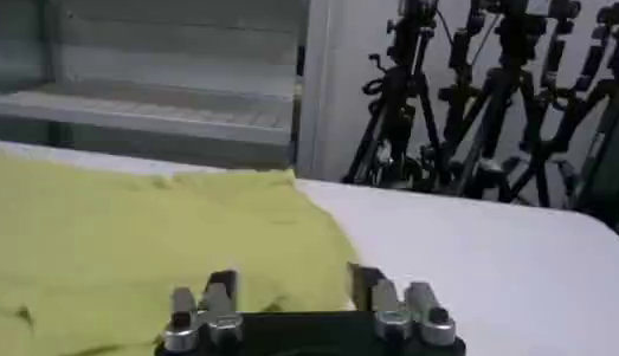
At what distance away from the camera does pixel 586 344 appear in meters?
0.29

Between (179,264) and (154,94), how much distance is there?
3.435 feet

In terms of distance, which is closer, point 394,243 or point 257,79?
point 394,243

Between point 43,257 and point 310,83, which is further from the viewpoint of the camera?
point 310,83

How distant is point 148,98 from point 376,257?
1.04 metres

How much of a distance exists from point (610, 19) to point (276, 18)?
876 millimetres

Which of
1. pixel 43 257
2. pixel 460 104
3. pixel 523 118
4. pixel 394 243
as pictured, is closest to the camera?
pixel 43 257

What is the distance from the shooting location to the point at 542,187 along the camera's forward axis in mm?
1117

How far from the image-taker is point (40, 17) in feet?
4.10

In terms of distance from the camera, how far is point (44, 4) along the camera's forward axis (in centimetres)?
124.5

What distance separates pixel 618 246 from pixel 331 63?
3.506 feet

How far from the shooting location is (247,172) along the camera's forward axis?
1.664 feet

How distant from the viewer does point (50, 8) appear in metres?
1.26

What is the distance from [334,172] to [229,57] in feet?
1.82

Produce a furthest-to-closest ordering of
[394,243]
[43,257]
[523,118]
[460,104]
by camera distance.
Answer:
1. [523,118]
2. [460,104]
3. [394,243]
4. [43,257]

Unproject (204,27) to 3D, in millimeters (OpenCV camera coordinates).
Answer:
(-336, -476, 1247)

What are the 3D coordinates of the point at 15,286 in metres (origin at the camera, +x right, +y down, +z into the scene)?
(-0.220, 0.081, 0.276)

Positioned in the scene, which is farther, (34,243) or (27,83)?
(27,83)

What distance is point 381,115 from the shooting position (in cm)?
100.2

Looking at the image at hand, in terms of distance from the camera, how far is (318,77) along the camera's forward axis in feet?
4.12

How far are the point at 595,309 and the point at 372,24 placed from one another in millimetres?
1187

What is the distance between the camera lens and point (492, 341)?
0.924 feet

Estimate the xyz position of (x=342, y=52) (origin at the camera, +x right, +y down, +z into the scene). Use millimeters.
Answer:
(110, -423, 1355)
